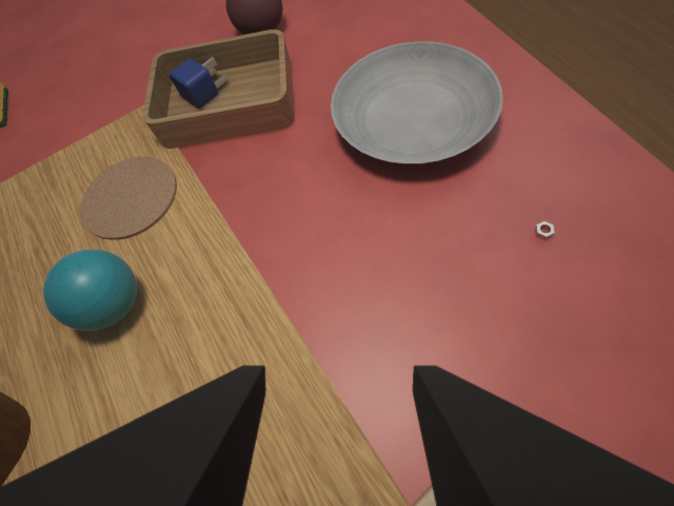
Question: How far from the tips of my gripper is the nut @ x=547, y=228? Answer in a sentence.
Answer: The distance separating the nut @ x=547, y=228 from the fingertips is 0.302 meters.

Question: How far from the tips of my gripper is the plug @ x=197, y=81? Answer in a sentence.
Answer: The distance separating the plug @ x=197, y=81 from the fingertips is 0.430 meters.

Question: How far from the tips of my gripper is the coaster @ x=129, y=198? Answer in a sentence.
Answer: The distance separating the coaster @ x=129, y=198 from the fingertips is 0.390 meters.

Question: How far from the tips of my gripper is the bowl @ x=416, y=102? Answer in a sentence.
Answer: The distance separating the bowl @ x=416, y=102 from the fingertips is 0.385 meters.

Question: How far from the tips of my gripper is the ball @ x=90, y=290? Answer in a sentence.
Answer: The distance separating the ball @ x=90, y=290 from the fingertips is 0.278 meters.

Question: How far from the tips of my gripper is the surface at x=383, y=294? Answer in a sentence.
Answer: The distance separating the surface at x=383, y=294 from the fingertips is 0.239 meters.

